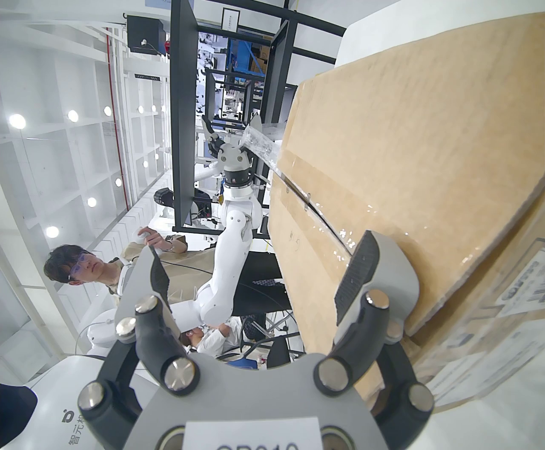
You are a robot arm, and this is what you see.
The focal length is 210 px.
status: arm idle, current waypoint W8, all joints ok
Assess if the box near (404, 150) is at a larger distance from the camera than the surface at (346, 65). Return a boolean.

false

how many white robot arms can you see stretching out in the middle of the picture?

just one

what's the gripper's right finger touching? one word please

cardboard

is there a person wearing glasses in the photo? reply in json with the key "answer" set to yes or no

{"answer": "yes"}

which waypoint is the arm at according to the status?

waypoint W8

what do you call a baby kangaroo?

a joey

